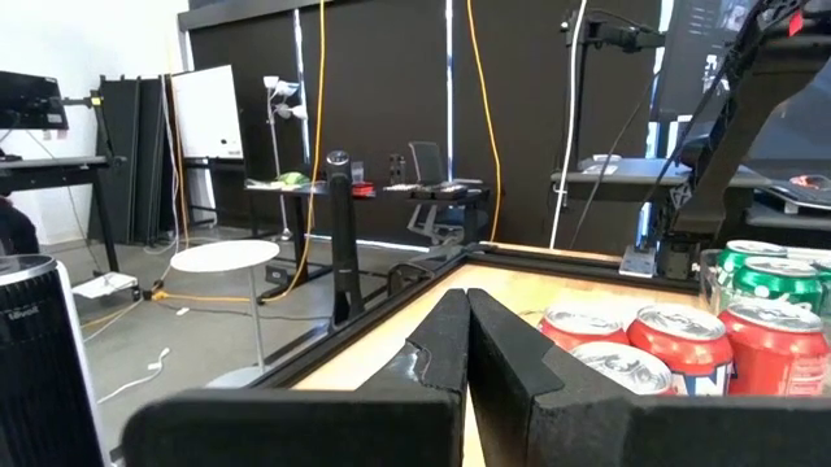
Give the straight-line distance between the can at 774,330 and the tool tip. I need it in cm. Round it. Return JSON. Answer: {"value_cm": 31}
